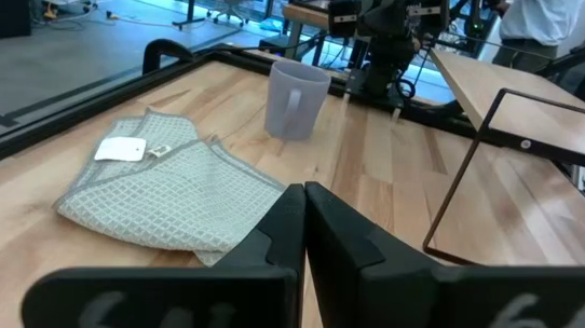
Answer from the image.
How far forward until the jaws are level with the cloth at (186, 200)? Reply in plain English.
Answer:
18.4 cm.
L/R offset to the cloth at (186, 200) from the tips? Reply in plain English.
Answer:
8.7 cm left to line up with the cloth at (186, 200).
vertical distance from gripper axis to the cloth at (186, 200) (tool frame)? Reply in plain English.
Answer:
I'd say 10.7 cm down.
